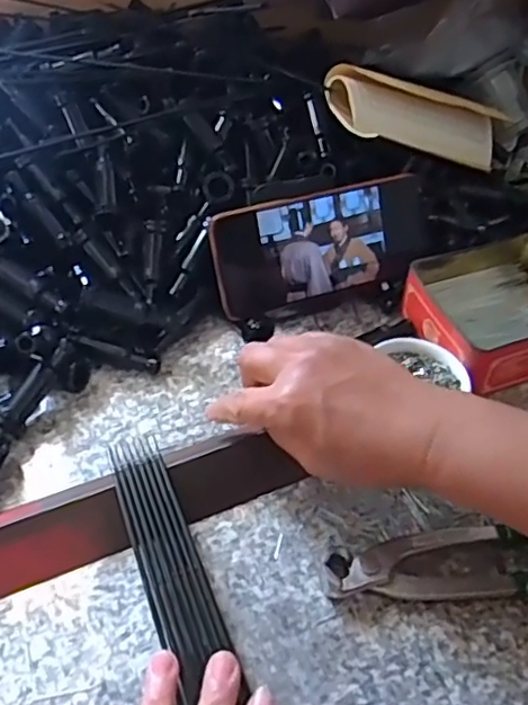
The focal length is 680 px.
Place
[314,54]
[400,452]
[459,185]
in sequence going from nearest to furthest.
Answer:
[400,452] < [459,185] < [314,54]

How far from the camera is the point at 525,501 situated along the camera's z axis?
325mm

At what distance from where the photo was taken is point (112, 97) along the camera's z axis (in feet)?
1.73

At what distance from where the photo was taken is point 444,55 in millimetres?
640

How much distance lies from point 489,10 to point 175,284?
43.5 centimetres

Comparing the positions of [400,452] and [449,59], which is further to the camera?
[449,59]

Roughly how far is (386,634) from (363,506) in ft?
0.24

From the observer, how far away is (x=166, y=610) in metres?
0.36

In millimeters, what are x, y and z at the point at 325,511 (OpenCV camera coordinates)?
(37, 95, 416)

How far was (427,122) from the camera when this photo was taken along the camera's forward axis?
61.3 centimetres

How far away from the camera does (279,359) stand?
0.37m

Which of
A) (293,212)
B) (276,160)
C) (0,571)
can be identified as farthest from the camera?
(276,160)

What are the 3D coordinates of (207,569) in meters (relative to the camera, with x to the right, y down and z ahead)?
(-0.031, 0.119, 0.392)

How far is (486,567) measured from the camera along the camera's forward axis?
39.6 cm

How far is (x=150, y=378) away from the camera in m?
0.48

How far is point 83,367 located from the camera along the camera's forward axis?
0.47m

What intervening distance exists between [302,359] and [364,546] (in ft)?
0.39

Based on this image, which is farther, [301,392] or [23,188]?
[23,188]

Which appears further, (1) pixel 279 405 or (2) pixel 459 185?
(2) pixel 459 185

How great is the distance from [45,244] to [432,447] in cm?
32.2

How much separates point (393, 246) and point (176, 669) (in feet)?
1.06

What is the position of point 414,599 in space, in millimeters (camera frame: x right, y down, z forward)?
(82, 133, 380)

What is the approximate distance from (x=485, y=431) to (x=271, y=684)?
16.4cm
